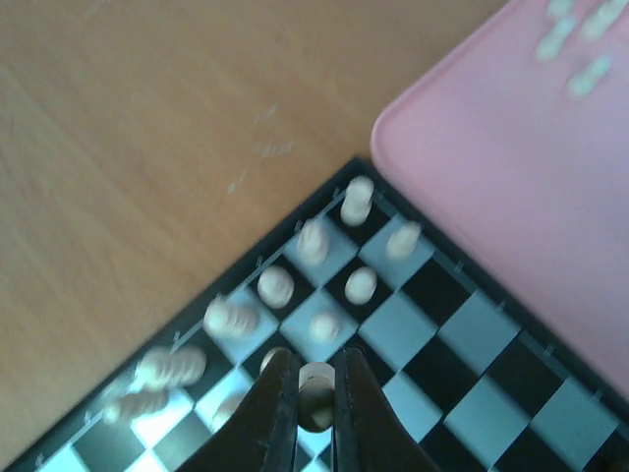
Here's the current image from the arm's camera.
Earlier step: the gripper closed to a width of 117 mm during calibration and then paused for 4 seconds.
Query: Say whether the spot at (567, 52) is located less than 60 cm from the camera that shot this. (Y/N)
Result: Y
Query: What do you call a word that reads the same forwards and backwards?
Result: It is called a palindrome.
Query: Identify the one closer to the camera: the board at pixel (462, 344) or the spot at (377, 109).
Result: The board at pixel (462, 344)
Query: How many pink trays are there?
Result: There is one pink tray.
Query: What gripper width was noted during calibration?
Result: The gripper width noted during calibration was 117 mm.
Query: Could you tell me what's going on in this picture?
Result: A dark gripper reaches down over a checkered game board set with pale pieces, beside a pink tray on a wooden surface.
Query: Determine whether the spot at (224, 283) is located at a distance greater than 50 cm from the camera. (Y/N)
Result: N
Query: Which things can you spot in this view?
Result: I can see a checkered board with pale game pieces, a pink tray with more pale pieces on it, a wooden surface and a dark gripper.
